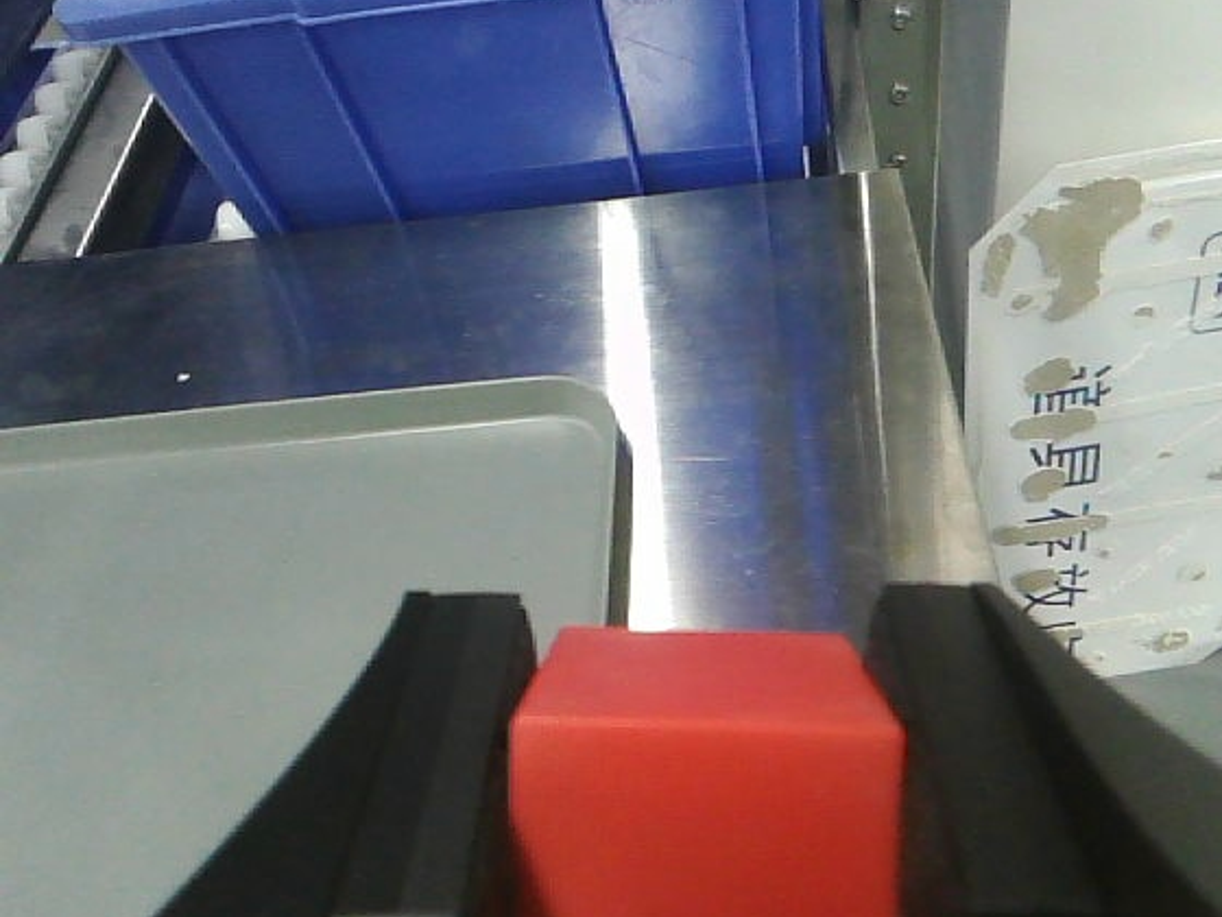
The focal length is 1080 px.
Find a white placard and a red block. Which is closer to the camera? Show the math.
White placard: at (1155, 429), depth ≈ 95.7 cm
Red block: at (703, 789), depth ≈ 9.1 cm
Depths: 9.1 < 95.7
Answer: red block
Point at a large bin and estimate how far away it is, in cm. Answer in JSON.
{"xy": [483, 38], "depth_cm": 50.4}
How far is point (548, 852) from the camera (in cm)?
9.1
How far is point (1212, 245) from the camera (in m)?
0.836
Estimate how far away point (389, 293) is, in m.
0.535
